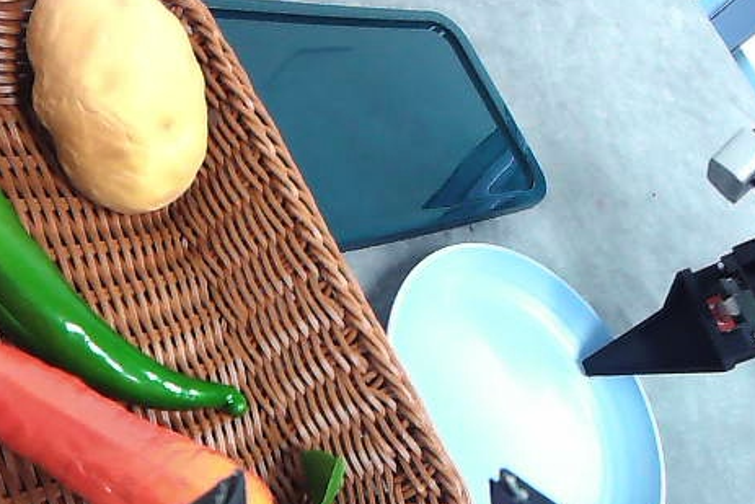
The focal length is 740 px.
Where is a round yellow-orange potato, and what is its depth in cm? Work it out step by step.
Position in the image: (118, 85)
Edges: (32, 98), (202, 78)
Size in pixels = sqrt((202 - 32)^2 + (98 - 78)^2) = 171 px
True size: about 6.6 cm
Distance = focal length * true size / size in pixels = 740 * 6.6 / 171 = 28.6 cm
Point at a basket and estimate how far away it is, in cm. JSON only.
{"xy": [230, 281], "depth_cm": 33.1}
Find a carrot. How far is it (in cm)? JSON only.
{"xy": [139, 472], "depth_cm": 24.4}
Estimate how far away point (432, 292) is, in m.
0.423
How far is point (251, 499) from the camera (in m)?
0.259
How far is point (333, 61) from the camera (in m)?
0.471
